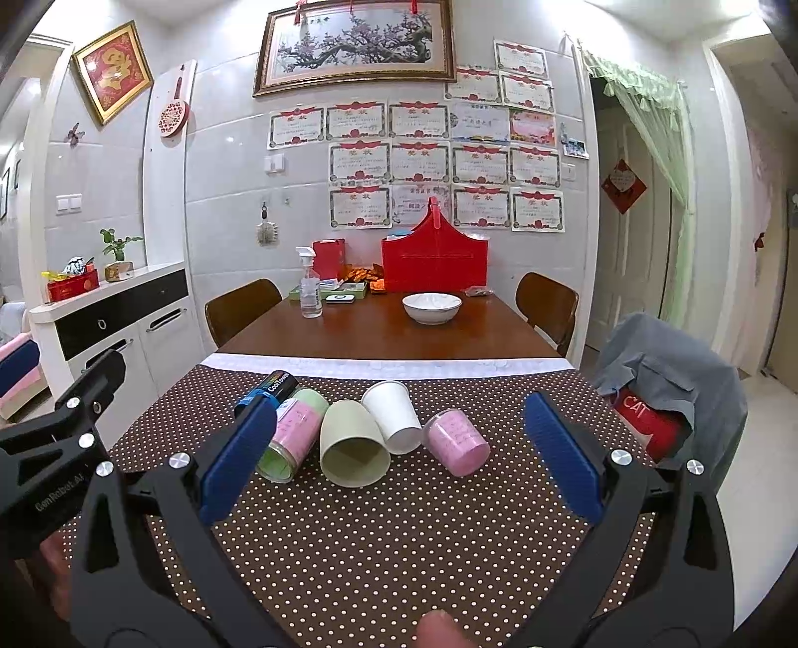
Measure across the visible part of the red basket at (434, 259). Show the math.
True size ≈ 41.9 cm
Opposite edges: (380, 244), (488, 244)
Size in the image = 488 − 380 = 108 px
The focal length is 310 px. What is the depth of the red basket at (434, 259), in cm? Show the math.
Distance from the camera = focal length × true size ÷ size in the image = 310 × 41.9 ÷ 108 = 120.3 cm
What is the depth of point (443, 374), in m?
0.577
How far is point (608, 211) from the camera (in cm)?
191.0
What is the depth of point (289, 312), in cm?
97.3
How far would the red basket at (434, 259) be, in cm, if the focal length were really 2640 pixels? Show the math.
Distance from the camera = focal length × true size ÷ size in the image = 2640 × 41.9 ÷ 108 = 1024.2 cm
